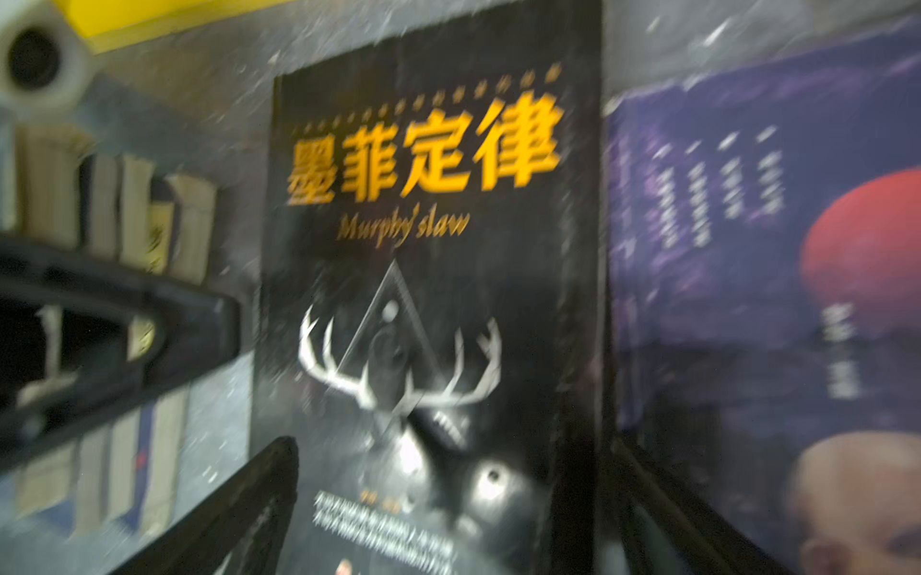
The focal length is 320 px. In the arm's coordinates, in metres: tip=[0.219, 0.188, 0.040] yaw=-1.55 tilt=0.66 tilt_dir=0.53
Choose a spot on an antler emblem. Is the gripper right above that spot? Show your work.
Antler emblem: at (413, 396)
Going straight down, the gripper lands at: (476, 437)
Error right in the picture ≈ -0.025 m
Error up in the picture ≈ 0.012 m
Picture right, in the arm's axes = (cos(yaw), sin(yaw)) = (cos(-1.55), sin(-1.55)) = (0.021, -1.000)
Picture up, in the arm's axes = (-sin(yaw), cos(yaw)) = (1.000, 0.021)
Move = error right × picture right + error up × picture up = -0.025 × (0.021, -1.000) + 0.012 × (1.000, 0.021) = (0.011, 0.025) m
New position = tip + move = (0.219, 0.188) + (0.011, 0.025) = (0.230, 0.213) m
Distance to move = √(0.011² + 0.025²) = 0.027 m
Lined up (within 0.02 m)? 0.027 ≥ 0.02, so no
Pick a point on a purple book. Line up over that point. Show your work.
Purple book: at (777, 278)
Going straight down, the gripper lands at: (476, 437)
Error right in the picture ≈ 0.091 m
Error up in the picture ≈ 0.051 m
Picture right, in the arm's axes = (cos(yaw), sin(yaw)) = (cos(-1.55), sin(-1.55)) = (0.021, -1.000)
Picture up, in the arm's axes = (-sin(yaw), cos(yaw)) = (1.000, 0.021)
Move = error right × picture right + error up × picture up = 0.091 × (0.021, -1.000) + 0.051 × (1.000, 0.021) = (0.053, -0.090) m
New position = tip + move = (0.219, 0.188) + (0.053, -0.090) = (0.272, 0.098) m
Distance to move = √(0.053² + (-0.090)²) = 0.104 m
Already lined up (within 0.02 m)? 0.104 ≥ 0.02, so no
